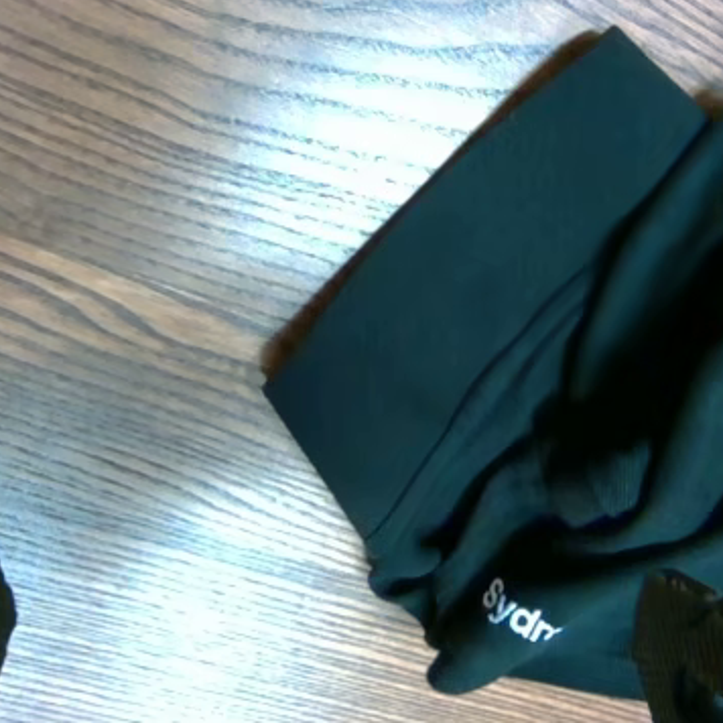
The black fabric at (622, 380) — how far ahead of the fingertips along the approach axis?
About 0.109 metres.
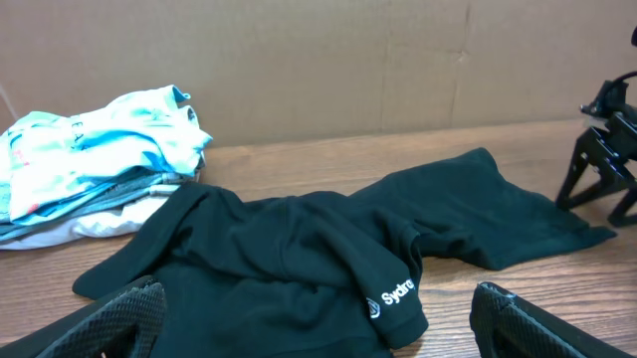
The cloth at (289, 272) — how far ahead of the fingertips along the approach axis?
About 0.160 metres.
